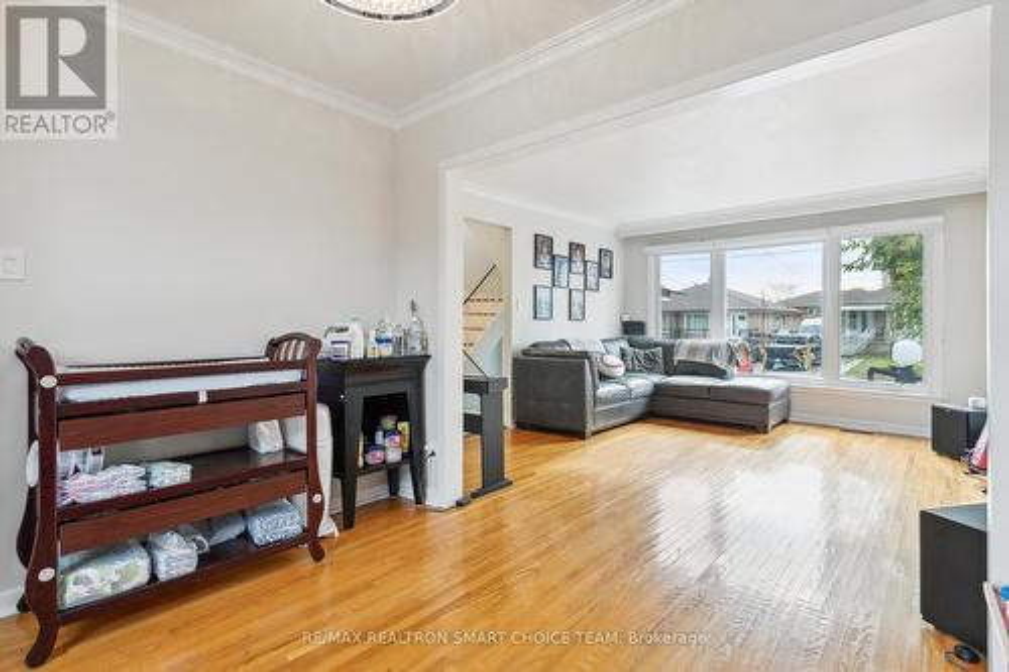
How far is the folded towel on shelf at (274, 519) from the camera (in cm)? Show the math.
Edge pixels: (246, 532), (302, 513)
Real size ≈ 25.8 cm
Size in the image = √((302 - 246)² + (532 - 513)²) = 59 px
Focal length ≈ 500 px
Distance from the camera = focal length × real size / size in the image = 500 × 25.8 / 59 = 218.6 cm
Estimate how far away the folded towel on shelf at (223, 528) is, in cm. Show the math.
Edge pixels: (200, 535), (245, 523)
Real size ≈ 20.1 cm
Size in the image = √((245 - 200)² + (535 - 523)²) = 47 px
Distance from the camera = focal length × real size / size in the image = 500 × 20.1 / 47 = 213.8 cm
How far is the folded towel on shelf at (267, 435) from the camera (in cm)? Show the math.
Edge pixels: (248, 437), (282, 437)
Real size ≈ 16.4 cm
Size in the image = 282 - 248 = 34 px
Distance from the camera = focal length × real size / size in the image = 500 × 16.4 / 34 = 241.2 cm
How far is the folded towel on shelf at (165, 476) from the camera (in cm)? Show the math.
Edge pixels: (145, 476), (192, 470)
Real size ≈ 17.7 cm
Size in the image = √((192 - 145)² + (476 - 470)²) = 47 px
Distance from the camera = focal length × real size / size in the image = 500 × 17.7 / 47 = 188.3 cm
